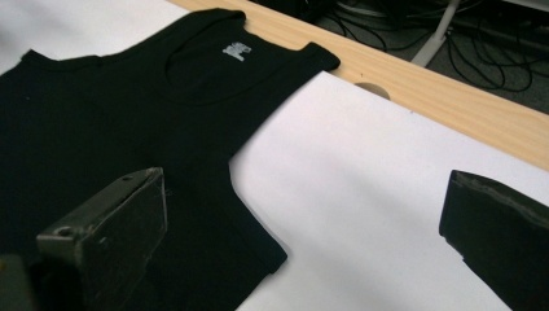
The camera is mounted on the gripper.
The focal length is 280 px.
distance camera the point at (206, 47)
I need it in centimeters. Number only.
33.6

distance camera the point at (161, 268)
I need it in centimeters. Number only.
19.4

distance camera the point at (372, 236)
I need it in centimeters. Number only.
20.1

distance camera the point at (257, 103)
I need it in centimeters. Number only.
28.1

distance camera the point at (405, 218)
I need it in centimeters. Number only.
20.7

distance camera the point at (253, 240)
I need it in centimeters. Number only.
20.2

